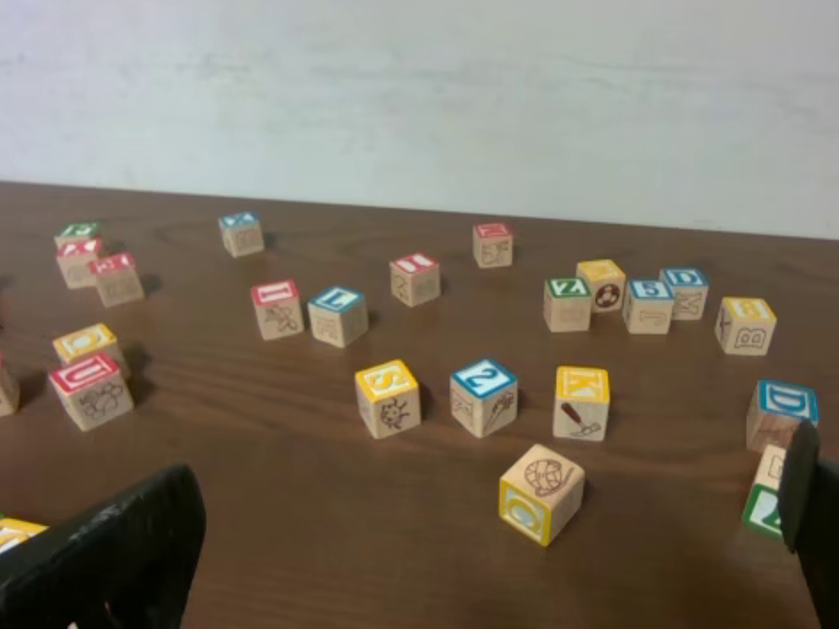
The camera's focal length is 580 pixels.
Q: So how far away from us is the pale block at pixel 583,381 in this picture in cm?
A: 33.5
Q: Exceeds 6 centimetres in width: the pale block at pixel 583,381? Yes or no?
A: no
